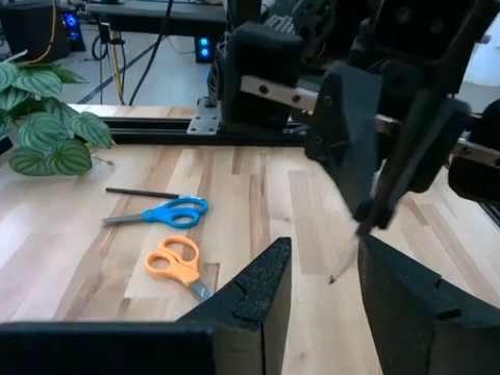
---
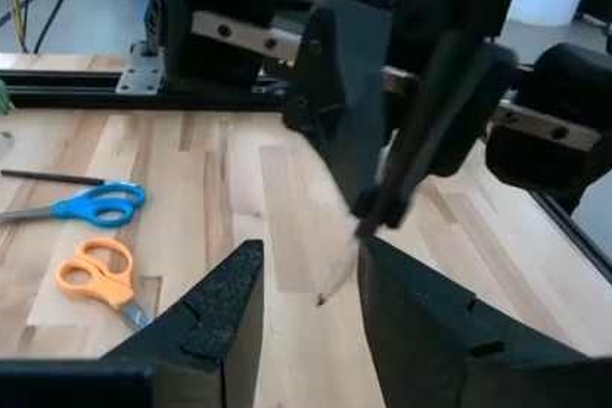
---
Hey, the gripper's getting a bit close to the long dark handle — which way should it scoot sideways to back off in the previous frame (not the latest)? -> right
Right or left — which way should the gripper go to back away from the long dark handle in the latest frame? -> right
